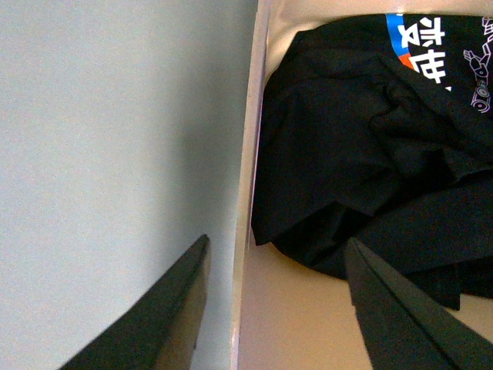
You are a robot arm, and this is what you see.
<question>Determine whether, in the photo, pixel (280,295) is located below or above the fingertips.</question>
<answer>below</answer>
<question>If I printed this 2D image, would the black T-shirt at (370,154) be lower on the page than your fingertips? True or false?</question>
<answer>false</answer>
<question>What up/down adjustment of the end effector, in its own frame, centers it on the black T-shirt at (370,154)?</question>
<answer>1.4 inches down</answer>
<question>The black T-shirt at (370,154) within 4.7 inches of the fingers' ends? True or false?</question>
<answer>false</answer>
